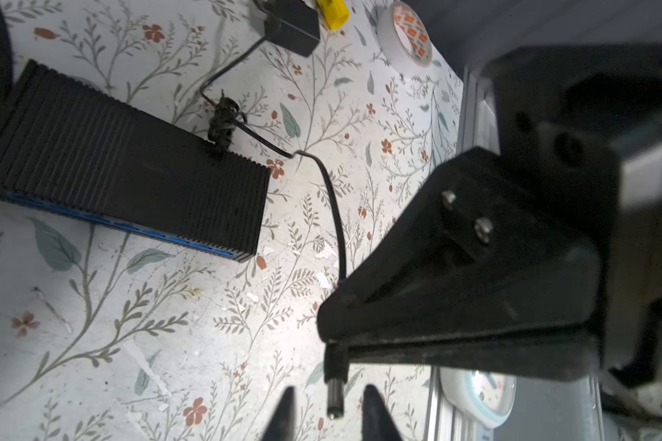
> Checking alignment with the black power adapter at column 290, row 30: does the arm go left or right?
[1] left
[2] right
[1] left
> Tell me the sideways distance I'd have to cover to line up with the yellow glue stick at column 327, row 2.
3 mm right.
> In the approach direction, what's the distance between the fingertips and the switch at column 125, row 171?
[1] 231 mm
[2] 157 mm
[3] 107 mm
[3] 107 mm
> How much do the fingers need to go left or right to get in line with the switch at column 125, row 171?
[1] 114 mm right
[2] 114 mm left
[2] 114 mm left
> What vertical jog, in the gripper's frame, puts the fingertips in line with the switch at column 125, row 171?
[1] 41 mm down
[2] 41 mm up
[2] 41 mm up
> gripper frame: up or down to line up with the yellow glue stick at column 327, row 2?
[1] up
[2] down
[1] up
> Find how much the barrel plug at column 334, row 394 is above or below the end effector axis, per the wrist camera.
6 mm up.
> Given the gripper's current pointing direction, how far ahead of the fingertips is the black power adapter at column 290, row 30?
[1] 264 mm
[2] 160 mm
[1] 264 mm
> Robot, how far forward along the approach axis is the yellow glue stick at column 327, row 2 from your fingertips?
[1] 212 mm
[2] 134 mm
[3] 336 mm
[3] 336 mm
